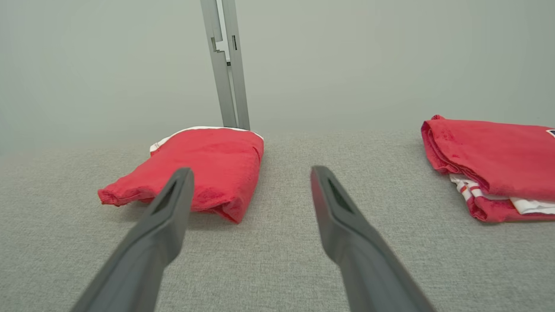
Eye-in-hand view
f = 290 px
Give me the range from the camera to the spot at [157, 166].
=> Close to 0.320 m.
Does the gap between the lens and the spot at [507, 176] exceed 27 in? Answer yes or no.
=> No
